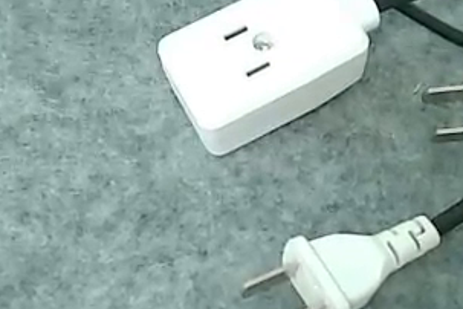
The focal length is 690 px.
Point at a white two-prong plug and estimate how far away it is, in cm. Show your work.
Position in the image: (336, 273)
Edges: (316, 241), (369, 301)
Span in the image = √((369 - 316)² + (301 - 241)²) = 80 px
True span ≈ 1.7 cm
Distance from the camera = focal length × true span / span in the image = 690 × 1.7 / 80 = 14.7 cm
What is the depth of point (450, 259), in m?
0.16
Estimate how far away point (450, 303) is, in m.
0.16
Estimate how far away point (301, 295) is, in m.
0.15
